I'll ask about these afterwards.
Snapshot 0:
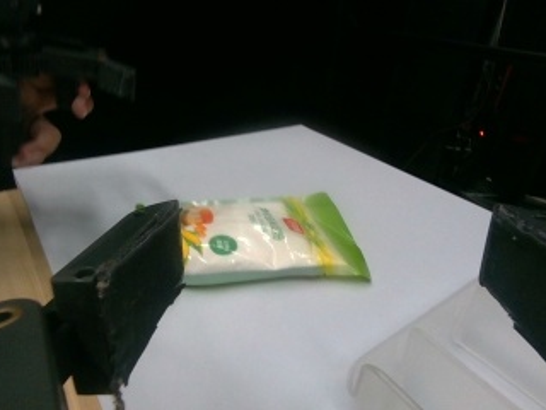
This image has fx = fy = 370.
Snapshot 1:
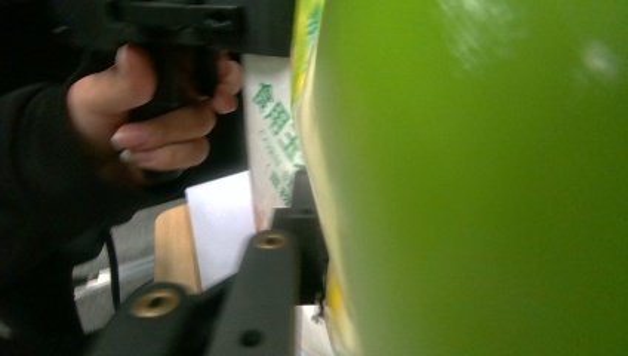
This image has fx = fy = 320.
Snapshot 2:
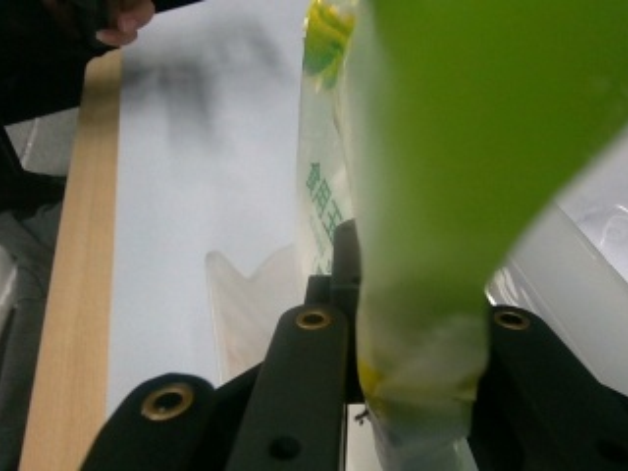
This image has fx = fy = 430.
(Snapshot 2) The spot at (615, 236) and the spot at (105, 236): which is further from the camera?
the spot at (105, 236)

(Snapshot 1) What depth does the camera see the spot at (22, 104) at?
The depth is 18.8 cm.

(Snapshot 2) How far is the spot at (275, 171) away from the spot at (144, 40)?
Straight line: 34.0 cm.

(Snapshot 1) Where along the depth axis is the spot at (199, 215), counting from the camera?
Depth: 48.4 cm.

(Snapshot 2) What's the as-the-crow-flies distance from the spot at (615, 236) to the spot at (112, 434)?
My estimate is 27.2 cm.

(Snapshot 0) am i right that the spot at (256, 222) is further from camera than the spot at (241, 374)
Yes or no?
Yes

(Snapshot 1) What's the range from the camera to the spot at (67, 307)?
About 39.4 cm from the camera.

